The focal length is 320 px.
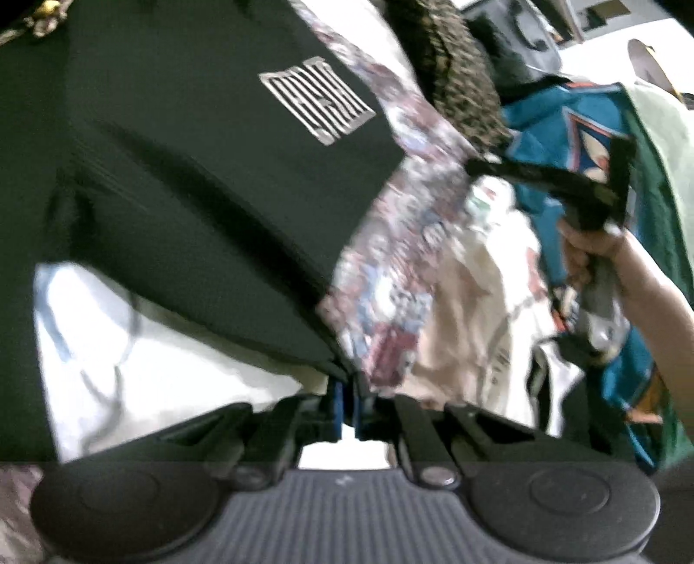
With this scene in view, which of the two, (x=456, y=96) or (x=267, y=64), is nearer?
(x=267, y=64)

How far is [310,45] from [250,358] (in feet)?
0.892

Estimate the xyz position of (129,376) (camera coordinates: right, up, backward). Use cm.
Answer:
(-10.9, -3.5, -13.1)

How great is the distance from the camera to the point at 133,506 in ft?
0.136

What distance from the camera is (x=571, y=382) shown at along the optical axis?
380 mm

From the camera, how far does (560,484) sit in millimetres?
48

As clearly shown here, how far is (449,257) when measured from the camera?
0.295 metres

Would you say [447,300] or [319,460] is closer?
[319,460]

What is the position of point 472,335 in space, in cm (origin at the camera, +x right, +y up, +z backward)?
(12.3, -2.7, -29.7)

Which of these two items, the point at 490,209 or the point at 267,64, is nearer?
the point at 267,64

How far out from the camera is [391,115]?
262 millimetres

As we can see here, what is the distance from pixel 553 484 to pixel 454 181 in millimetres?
304

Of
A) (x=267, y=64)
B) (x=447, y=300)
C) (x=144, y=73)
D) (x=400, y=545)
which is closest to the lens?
(x=400, y=545)

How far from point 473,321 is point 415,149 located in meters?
0.177

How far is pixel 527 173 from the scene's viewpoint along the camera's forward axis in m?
0.246

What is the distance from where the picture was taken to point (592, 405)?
0.387 metres

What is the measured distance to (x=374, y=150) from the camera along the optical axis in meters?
0.239

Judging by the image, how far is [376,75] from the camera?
0.860 feet

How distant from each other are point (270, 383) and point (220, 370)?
0.031m

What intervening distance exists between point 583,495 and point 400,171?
0.262m

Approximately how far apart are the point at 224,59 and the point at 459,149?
0.821ft

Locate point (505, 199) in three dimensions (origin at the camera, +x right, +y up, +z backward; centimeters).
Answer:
(24.9, 16.9, -43.8)

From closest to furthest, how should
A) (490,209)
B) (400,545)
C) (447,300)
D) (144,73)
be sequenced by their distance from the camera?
(400,545), (144,73), (447,300), (490,209)
